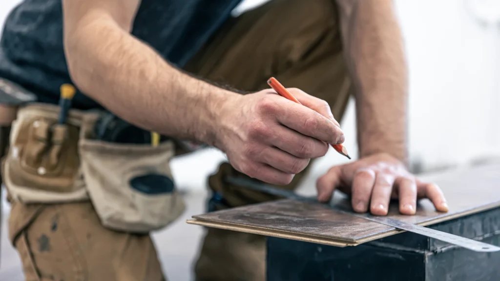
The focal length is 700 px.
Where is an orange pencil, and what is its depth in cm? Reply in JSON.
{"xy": [292, 98], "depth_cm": 58.7}
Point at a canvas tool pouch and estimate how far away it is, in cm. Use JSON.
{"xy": [91, 171], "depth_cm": 82.9}
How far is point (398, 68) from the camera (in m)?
0.850
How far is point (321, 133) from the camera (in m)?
0.571
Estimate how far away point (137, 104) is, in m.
0.666
